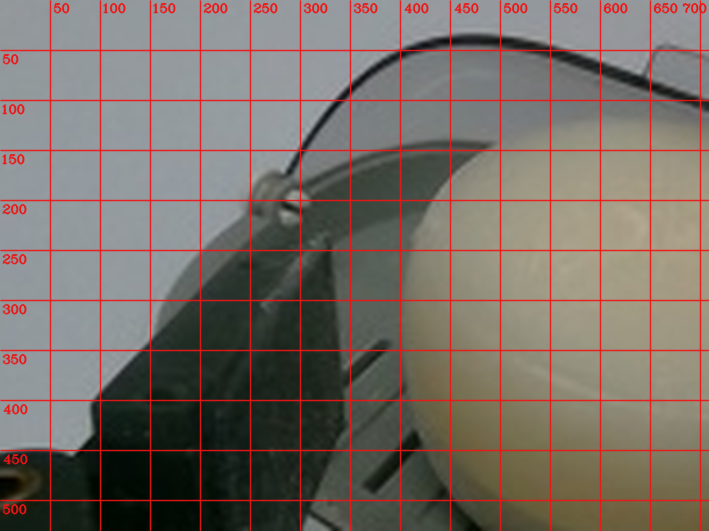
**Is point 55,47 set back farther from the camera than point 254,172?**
Yes

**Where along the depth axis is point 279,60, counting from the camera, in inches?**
9.9 inches

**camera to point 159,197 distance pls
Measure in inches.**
9.5 inches

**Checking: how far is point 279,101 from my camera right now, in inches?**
9.6 inches

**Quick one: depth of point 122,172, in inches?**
9.9 inches

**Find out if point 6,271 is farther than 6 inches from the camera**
Yes

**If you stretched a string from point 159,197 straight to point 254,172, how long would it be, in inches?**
1.0 inches

